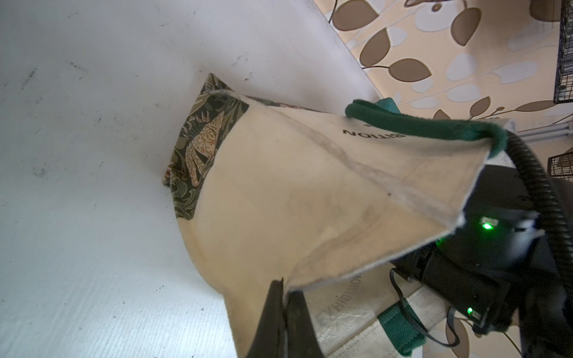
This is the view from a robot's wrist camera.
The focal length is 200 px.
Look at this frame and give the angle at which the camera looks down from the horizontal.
About 50 deg

